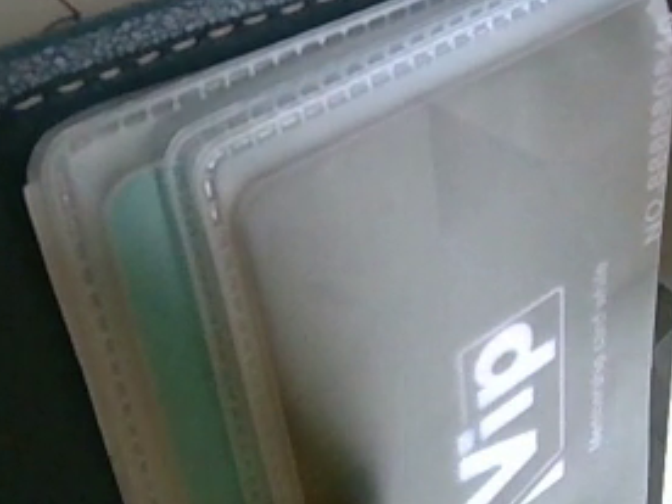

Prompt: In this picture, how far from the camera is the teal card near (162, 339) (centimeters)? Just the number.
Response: 7.2

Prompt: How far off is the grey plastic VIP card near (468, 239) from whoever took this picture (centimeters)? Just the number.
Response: 8.5

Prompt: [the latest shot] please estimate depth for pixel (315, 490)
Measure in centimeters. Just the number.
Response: 8.7

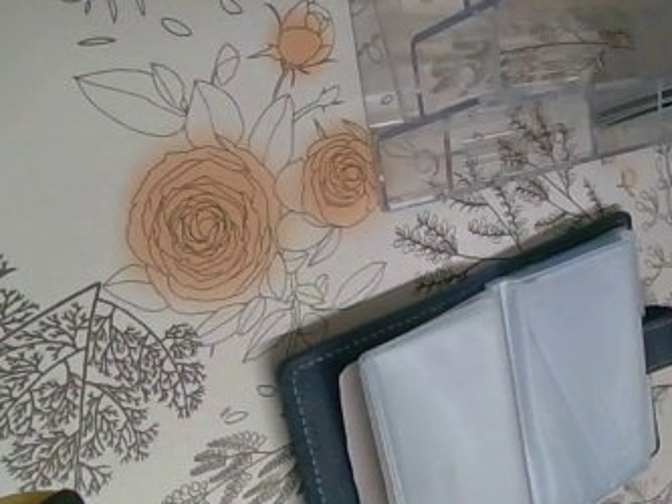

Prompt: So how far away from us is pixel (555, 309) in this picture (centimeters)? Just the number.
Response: 25.6

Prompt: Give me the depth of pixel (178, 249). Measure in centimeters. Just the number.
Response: 19.7

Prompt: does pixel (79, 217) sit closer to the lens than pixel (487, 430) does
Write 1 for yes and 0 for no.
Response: 1

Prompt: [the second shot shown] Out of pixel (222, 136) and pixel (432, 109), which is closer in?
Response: pixel (222, 136)

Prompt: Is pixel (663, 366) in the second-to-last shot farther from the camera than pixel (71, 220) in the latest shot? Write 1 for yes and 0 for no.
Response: 0

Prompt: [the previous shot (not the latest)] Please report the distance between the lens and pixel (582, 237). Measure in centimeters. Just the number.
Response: 9.6

